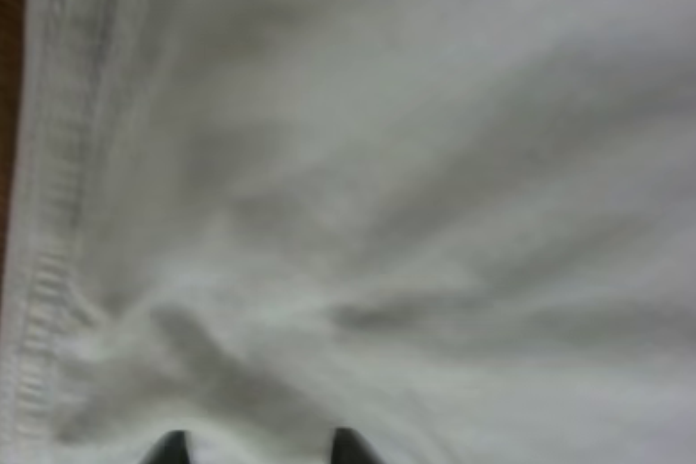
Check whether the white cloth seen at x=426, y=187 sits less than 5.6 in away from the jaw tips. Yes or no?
Yes

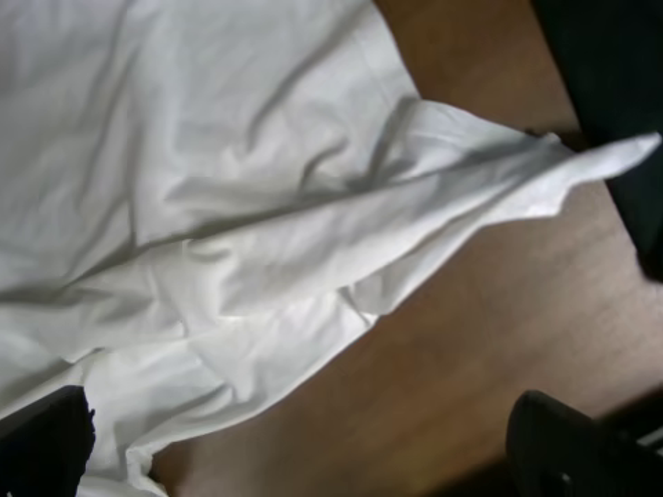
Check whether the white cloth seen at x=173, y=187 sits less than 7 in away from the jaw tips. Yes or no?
No

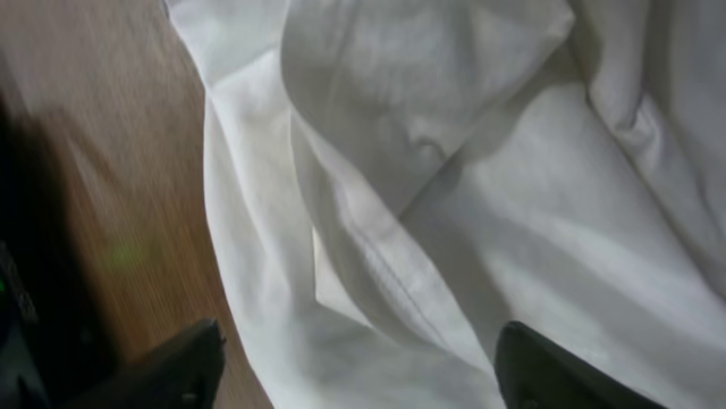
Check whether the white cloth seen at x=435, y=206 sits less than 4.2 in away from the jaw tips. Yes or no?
Yes

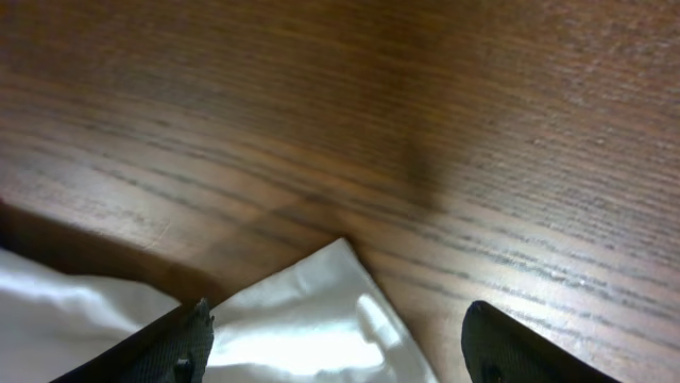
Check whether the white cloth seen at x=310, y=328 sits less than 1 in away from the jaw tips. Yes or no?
No

